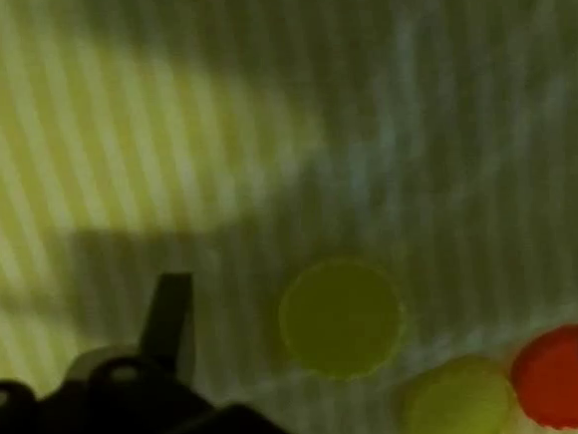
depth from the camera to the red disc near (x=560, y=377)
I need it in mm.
It's roughly 203 mm from the lens.
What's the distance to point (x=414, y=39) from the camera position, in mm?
It's 167 mm away.
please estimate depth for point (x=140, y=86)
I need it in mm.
I'd say 166 mm.
